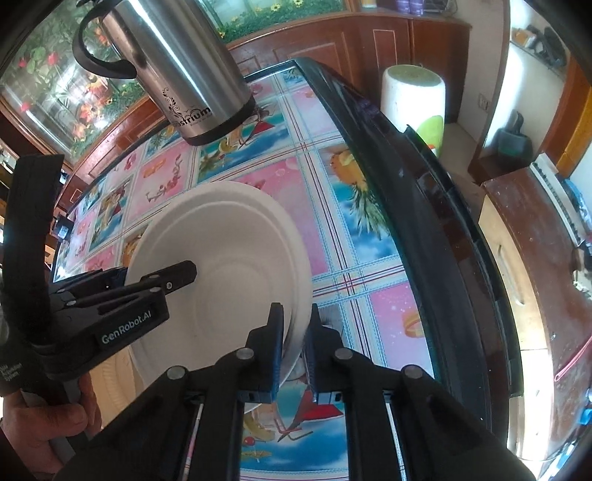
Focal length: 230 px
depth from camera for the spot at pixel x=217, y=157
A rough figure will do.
Approximately 26 cm
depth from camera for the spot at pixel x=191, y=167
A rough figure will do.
Approximately 27 cm
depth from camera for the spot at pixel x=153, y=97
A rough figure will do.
Approximately 20 cm
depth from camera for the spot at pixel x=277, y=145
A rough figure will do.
Approximately 23 cm
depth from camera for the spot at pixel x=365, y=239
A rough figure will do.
Approximately 16 cm
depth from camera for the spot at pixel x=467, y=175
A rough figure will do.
Approximately 88 cm
